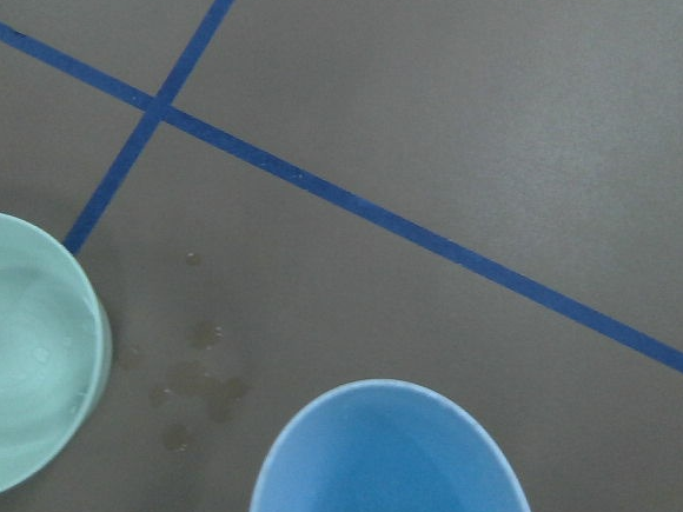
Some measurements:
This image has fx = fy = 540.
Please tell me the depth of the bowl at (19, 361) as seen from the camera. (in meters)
0.248 meters.
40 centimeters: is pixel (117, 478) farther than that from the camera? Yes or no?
No.
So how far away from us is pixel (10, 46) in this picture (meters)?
0.263 meters.
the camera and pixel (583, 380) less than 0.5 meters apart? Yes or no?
Yes.
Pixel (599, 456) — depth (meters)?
0.288 meters.
